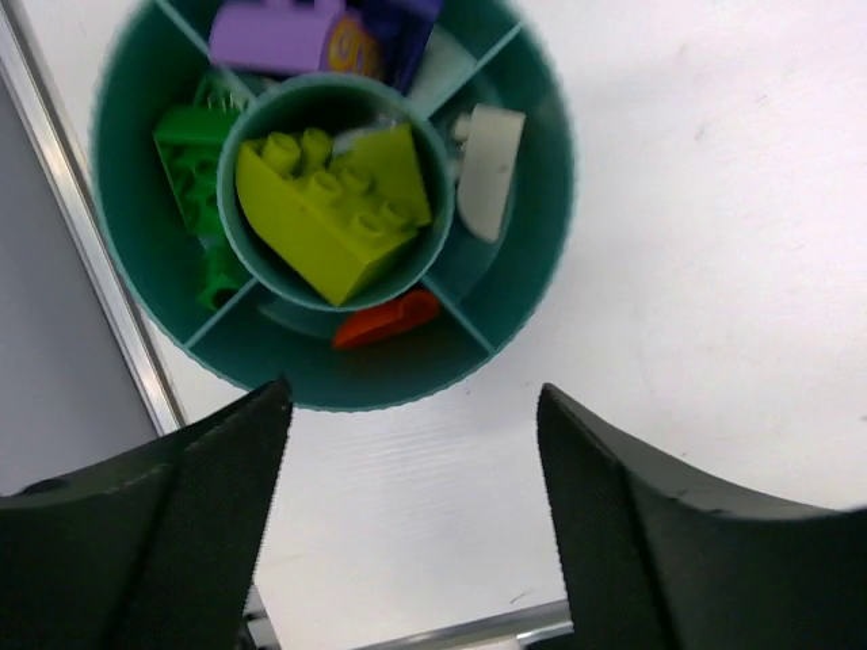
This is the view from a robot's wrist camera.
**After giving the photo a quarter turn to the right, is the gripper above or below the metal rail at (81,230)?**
Below.

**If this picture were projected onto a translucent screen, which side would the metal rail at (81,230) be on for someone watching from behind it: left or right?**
Right.

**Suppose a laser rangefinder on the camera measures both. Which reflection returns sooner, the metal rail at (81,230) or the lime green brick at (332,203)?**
The lime green brick.

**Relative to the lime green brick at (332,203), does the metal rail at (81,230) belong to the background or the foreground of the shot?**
The background.

